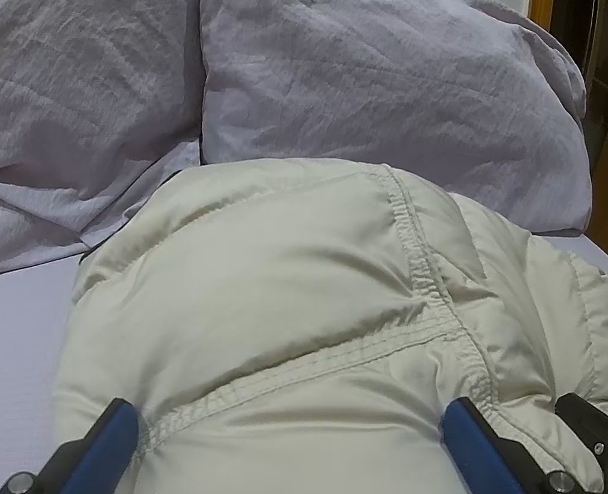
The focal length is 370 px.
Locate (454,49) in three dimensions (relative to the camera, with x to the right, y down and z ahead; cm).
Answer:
(15.2, -20.9, 32.1)

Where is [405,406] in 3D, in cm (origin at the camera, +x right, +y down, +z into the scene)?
(3.0, 4.6, 9.9)

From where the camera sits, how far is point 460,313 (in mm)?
125

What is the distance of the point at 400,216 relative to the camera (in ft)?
0.463

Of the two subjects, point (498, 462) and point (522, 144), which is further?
point (522, 144)

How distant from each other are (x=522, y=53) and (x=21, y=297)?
0.612 metres

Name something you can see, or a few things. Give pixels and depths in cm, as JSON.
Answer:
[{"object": "cream padded jacket", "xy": [293, 286], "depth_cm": 11.6}]

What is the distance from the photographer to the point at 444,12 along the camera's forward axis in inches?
12.60

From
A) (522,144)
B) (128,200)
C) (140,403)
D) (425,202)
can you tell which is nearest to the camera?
(140,403)

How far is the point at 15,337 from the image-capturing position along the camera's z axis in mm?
191

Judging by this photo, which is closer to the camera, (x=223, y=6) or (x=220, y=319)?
(x=220, y=319)

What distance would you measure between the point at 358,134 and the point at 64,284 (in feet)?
0.936

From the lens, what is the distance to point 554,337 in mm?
152

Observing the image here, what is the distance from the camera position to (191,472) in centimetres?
8.5

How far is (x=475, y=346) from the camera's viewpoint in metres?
0.116

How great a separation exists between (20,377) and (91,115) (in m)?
0.232

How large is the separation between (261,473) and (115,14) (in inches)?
14.78

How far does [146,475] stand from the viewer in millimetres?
89
